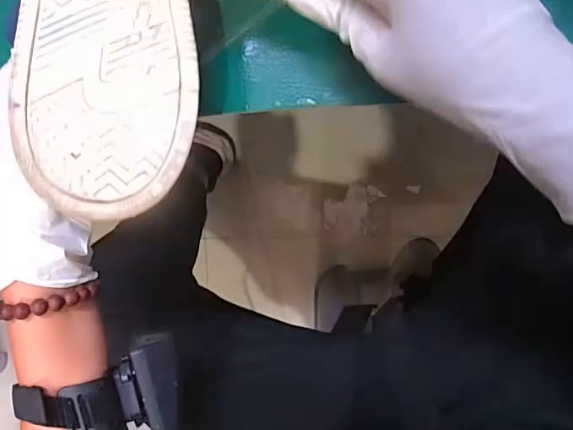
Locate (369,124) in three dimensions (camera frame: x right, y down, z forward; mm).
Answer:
(168, -178, 1004)

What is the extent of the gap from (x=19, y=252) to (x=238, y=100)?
0.15 metres

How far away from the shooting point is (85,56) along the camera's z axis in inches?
8.54

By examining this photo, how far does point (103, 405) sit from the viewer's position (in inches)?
10.46

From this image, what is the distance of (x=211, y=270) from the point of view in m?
1.04

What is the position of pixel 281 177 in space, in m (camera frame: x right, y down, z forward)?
(-0.009, -0.073, 1.026)

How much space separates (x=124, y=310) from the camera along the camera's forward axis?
546mm

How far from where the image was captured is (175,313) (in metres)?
0.53

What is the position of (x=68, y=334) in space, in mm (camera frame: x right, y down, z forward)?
(-121, 66, 265)

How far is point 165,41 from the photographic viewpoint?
0.23m

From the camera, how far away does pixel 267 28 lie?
0.963ft

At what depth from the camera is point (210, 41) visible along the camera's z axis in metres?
0.29

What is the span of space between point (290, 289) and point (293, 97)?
76.9 cm

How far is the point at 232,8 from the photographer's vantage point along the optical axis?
0.959 feet
